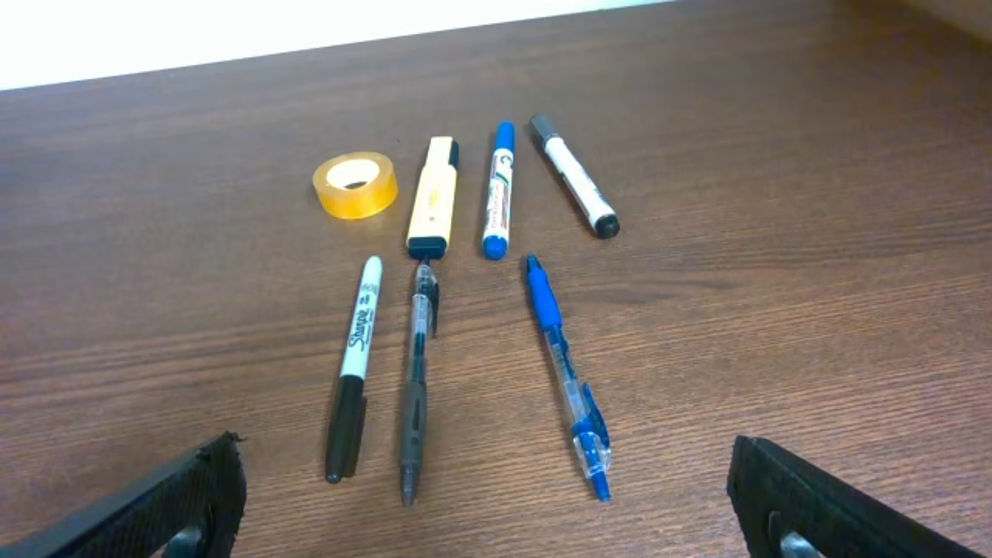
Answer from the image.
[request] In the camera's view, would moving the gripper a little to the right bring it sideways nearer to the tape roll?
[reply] no
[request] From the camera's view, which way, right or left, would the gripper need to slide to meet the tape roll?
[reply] left
